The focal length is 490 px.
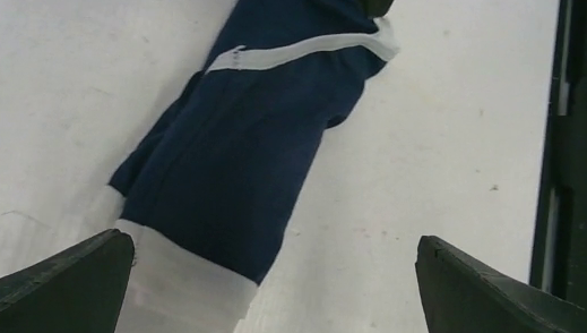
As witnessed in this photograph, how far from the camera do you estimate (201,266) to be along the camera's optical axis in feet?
0.723

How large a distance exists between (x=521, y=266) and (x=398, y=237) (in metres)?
0.094

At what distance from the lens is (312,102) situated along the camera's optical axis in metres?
0.251

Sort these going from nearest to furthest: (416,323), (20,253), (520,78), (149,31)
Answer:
(20,253), (149,31), (416,323), (520,78)

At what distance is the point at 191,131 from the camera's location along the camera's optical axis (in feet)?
0.687

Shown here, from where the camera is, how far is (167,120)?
22.5 cm

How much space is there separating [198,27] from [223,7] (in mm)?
20

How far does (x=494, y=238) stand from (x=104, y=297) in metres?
0.255

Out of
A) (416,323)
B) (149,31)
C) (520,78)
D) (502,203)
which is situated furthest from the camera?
(520,78)

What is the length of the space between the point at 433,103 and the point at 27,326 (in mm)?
271

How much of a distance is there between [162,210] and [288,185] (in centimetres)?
6.7

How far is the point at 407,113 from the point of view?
30.4 centimetres

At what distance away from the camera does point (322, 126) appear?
26.2 cm

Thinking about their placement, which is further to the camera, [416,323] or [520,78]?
[520,78]

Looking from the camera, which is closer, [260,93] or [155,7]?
[260,93]

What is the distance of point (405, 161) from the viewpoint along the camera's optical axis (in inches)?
11.67

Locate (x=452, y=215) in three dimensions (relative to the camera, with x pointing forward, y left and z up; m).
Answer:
(0.301, -0.098, -0.030)

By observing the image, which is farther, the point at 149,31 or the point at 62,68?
the point at 149,31

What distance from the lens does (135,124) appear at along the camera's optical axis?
0.241 m

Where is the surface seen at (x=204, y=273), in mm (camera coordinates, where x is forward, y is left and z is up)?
(222, 41, -49)

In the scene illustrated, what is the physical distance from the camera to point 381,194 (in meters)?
0.285

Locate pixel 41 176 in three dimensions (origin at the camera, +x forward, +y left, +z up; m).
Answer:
(0.220, 0.115, -0.004)

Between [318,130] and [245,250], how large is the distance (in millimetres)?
74
